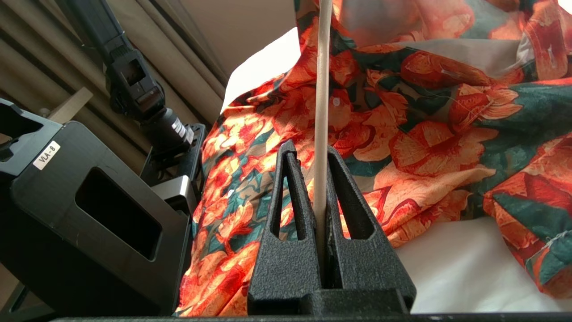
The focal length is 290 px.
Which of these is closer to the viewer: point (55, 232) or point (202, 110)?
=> point (55, 232)
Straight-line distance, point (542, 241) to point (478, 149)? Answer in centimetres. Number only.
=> 9.8
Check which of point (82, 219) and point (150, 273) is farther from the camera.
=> point (150, 273)
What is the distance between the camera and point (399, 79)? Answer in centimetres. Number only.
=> 31.8
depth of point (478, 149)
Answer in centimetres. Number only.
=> 26.0
